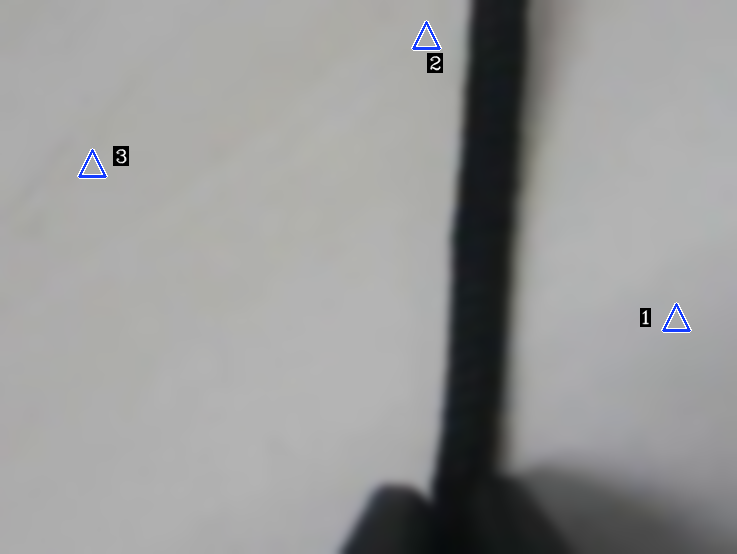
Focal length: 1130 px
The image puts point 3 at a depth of 6 in.
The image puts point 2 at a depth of 5 in.
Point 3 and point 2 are 2 in apart.
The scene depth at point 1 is 4 in.
